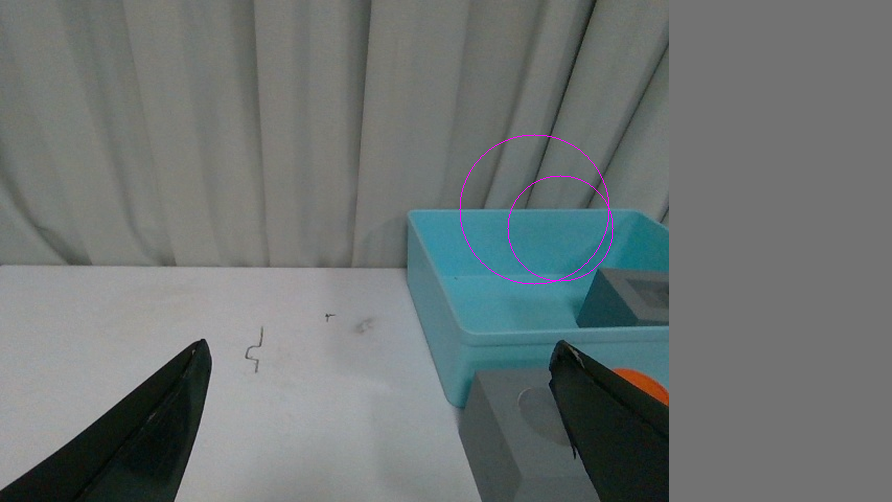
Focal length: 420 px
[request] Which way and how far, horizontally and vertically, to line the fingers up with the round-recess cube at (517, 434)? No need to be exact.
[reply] Right 12 centimetres / down 17 centimetres.
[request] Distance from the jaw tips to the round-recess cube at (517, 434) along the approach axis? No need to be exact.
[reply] ~10 centimetres.
